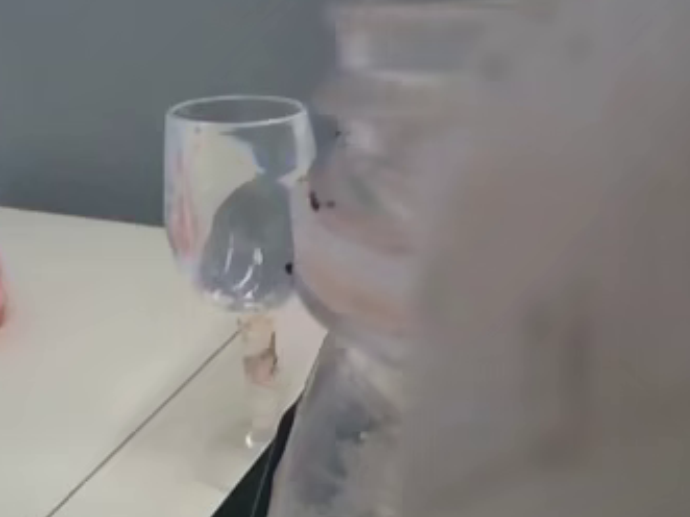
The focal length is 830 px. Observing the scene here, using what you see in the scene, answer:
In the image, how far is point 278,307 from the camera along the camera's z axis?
1.219 ft

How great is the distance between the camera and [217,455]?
16.51 inches

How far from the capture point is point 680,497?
9.7cm

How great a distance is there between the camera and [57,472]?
41.5cm

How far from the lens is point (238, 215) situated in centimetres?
34.0

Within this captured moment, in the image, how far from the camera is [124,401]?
47.4 cm

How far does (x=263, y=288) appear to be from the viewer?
0.36 metres

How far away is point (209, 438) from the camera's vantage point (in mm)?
433
